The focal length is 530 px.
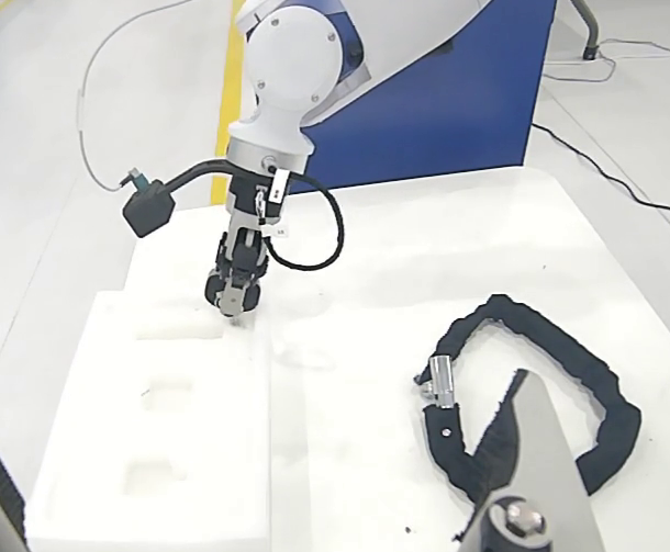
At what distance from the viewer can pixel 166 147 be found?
2288mm

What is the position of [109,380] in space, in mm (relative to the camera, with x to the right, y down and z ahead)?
(-231, 105, 507)

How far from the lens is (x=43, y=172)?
2.22m

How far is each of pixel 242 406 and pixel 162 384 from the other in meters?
0.10

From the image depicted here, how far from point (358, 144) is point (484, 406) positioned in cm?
47.5

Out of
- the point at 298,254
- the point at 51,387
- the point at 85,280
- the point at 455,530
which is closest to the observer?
the point at 455,530

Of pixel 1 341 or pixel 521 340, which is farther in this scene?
pixel 1 341

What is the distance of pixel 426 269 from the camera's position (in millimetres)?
668

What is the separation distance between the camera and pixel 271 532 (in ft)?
1.36

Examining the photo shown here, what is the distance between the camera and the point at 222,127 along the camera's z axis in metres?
2.38

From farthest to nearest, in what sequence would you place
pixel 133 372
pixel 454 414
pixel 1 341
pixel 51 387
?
pixel 1 341
pixel 51 387
pixel 133 372
pixel 454 414

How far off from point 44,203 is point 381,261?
1841 millimetres

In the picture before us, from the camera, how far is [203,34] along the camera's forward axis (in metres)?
3.30

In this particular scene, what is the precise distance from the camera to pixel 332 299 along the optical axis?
25.09 inches

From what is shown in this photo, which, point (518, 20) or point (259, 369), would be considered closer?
point (259, 369)

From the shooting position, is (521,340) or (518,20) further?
(518,20)

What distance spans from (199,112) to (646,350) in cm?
233.0

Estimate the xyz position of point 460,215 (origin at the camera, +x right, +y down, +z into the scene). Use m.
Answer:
(0.164, -0.078, 0.751)

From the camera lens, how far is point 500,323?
59.1 centimetres

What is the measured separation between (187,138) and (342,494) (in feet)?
7.05

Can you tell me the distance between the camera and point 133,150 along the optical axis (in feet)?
7.54

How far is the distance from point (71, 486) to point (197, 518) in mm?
120

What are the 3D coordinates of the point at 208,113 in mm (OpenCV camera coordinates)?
(-592, -759, 2503)
